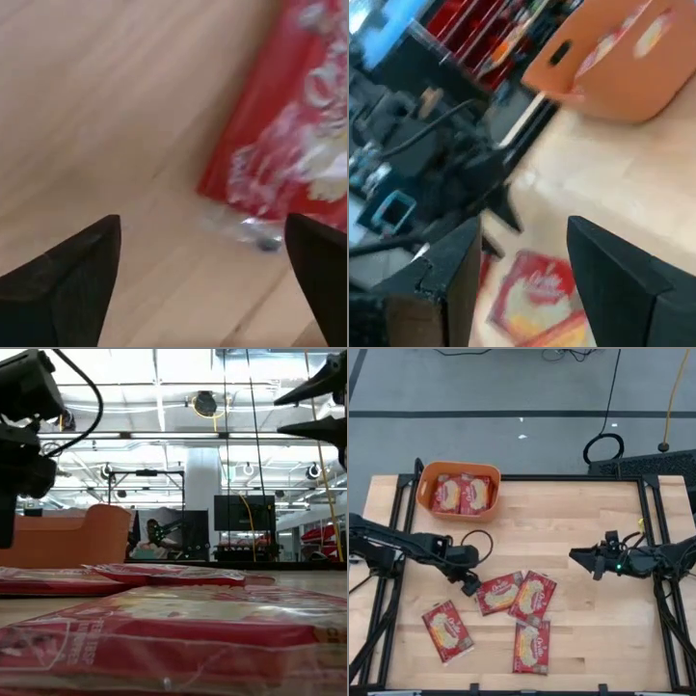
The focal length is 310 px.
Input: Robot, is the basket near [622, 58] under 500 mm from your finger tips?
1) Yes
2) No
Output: 1
